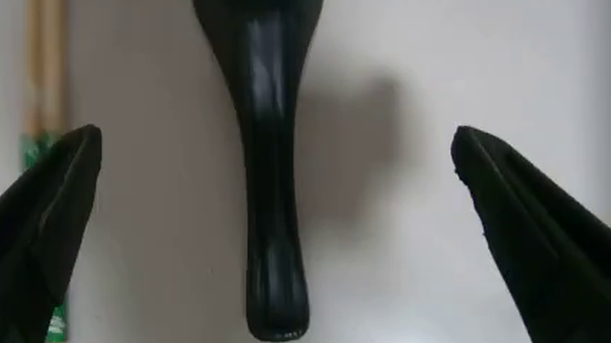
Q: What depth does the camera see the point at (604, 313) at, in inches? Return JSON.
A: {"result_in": 3.3}
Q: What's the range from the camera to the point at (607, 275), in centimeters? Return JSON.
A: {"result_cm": 8.9}
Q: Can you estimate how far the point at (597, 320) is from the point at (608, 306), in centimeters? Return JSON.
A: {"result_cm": 0.4}
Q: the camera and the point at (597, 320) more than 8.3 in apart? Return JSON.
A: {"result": false}
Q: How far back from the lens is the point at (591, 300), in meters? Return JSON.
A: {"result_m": 0.085}
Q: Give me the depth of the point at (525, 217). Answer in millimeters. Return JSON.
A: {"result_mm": 102}
